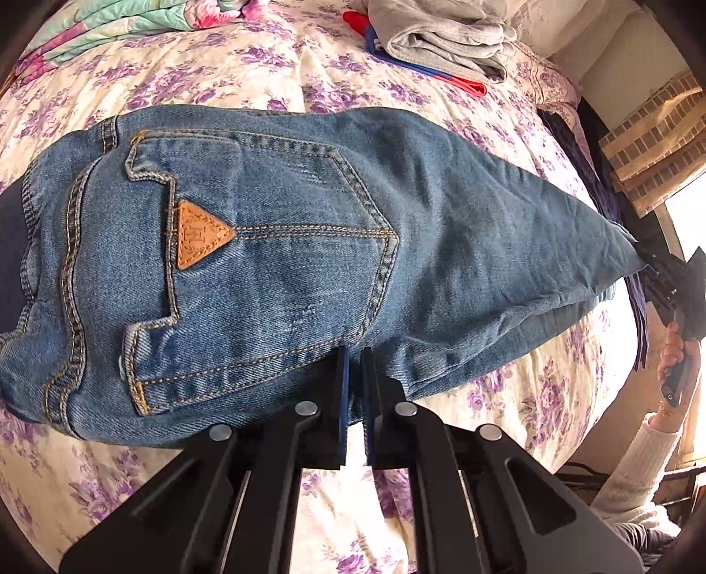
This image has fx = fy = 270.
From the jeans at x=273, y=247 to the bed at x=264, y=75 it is 17.6 centimetres.
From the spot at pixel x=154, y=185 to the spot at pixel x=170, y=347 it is 6.0 centimetres.
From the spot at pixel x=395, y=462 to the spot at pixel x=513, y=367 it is 15.6 centimetres.
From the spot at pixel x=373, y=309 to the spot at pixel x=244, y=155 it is 9.2 centimetres.
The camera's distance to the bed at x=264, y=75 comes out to 16.2 centimetres.
